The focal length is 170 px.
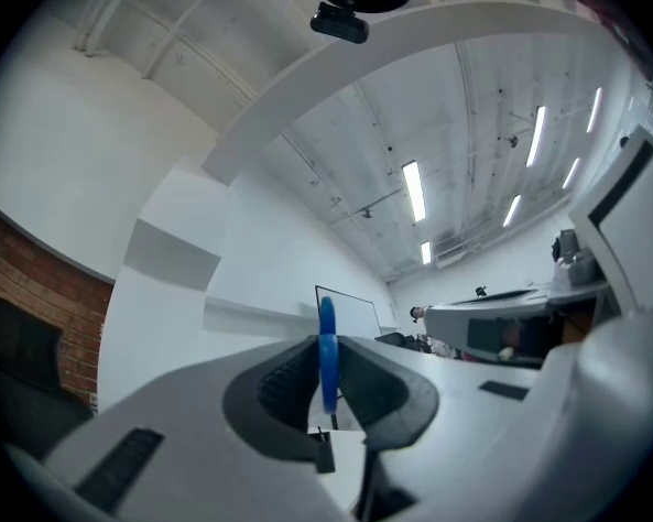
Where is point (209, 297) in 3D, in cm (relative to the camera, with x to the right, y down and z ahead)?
(-61.8, 19.7, 77.0)

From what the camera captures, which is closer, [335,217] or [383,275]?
[335,217]

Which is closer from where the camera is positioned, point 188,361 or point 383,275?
point 188,361

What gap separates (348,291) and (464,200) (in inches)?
136.02

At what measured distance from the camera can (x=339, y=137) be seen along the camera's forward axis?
5.718 ft

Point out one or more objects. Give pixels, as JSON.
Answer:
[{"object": "scissors", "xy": [326, 350]}]

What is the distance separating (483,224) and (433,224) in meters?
2.044

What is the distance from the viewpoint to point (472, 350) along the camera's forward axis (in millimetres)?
68

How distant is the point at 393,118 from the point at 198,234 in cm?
249.2

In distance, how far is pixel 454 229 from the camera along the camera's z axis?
153.29 inches

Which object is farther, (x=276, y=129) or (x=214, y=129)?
(x=214, y=129)

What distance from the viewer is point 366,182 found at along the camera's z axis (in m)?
2.342

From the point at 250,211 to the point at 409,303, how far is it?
5301mm

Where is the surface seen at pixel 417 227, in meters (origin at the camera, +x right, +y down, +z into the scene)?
(2.181, -0.799, 3.610)

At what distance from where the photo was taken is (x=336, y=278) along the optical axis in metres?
2.215

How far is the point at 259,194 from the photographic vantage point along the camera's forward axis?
147.8 cm

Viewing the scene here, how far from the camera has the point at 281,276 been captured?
1.305 meters

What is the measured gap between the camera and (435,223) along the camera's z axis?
357.8 cm
